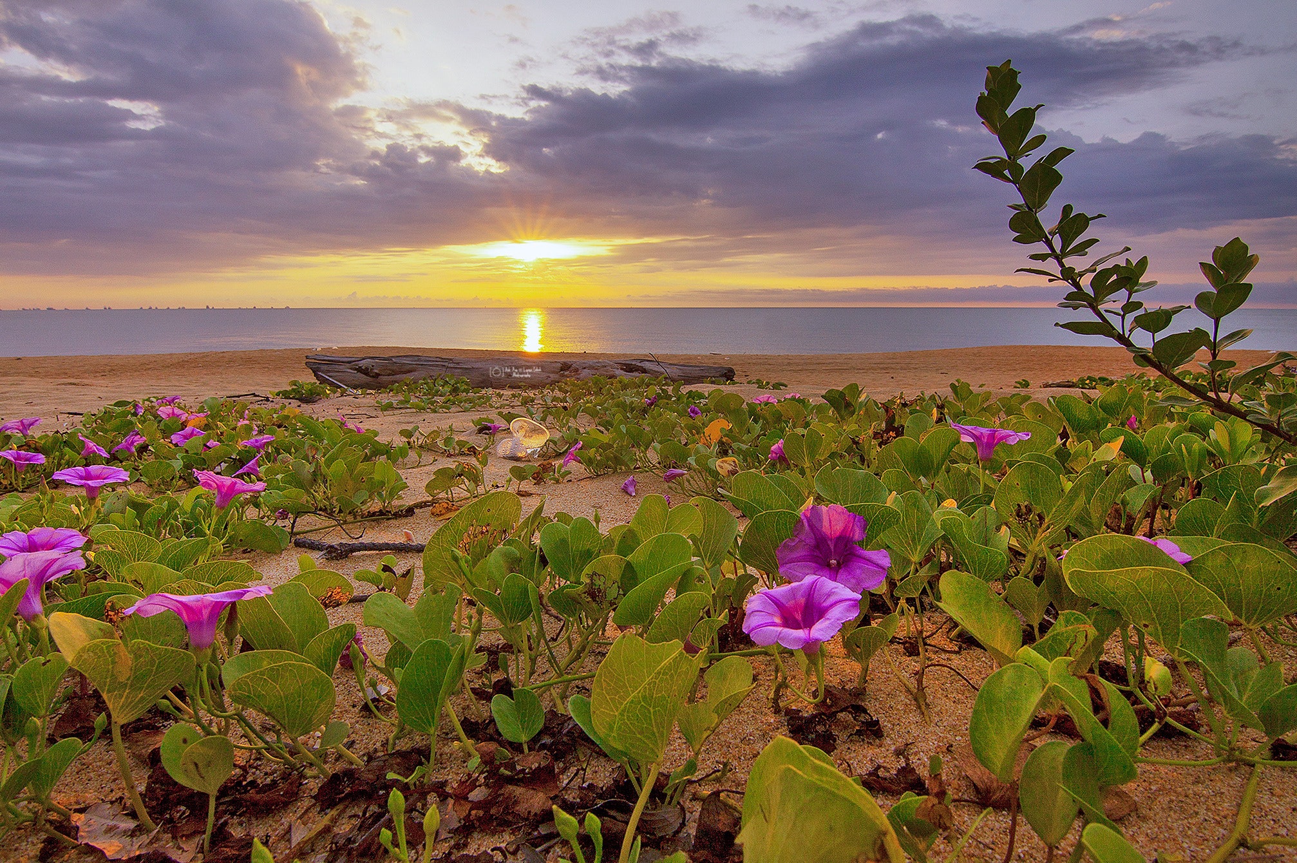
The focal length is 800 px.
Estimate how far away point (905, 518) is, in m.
0.41
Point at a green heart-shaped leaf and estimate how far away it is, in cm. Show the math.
Location: (641, 695)
Endpoints: (624, 751), (655, 644)
Size in pixels = sqrt((655 - 624)^2 + (751 - 644)^2) = 111 px
Actual size: about 3.9 cm
Distance from the camera = focal length * actual size / size in pixels = 800 * 3.9 / 111 = 28.1 cm
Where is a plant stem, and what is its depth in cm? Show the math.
Location: (130, 779)
Endpoints: (113, 720), (147, 829)
Size in pixels = sqrt((147 - 113)^2 + (829 - 720)^2) = 114 px
Actual size: about 4.7 cm
Distance from the camera = focal length * actual size / size in pixels = 800 * 4.7 / 114 = 33.0 cm
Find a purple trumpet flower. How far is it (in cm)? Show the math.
Location: (196, 610)
Endpoints: (122, 613), (268, 593)
Size in pixels = sqrt((268 - 122)^2 + (613 - 593)^2) = 147 px
Actual size: about 6.3 cm
Distance from the camera = focal length * actual size / size in pixels = 800 * 6.3 / 147 = 34.3 cm
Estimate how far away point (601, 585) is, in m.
0.39
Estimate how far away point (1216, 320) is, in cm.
36.4
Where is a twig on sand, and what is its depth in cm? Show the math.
Location: (353, 547)
Endpoints: (293, 544), (423, 548)
Size in pixels = sqrt((423 - 293)^2 + (548 - 544)^2) = 130 px
Actual size: about 11.0 cm
Distance from the camera = focal length * actual size / size in pixels = 800 * 11.0 / 130 = 67.7 cm
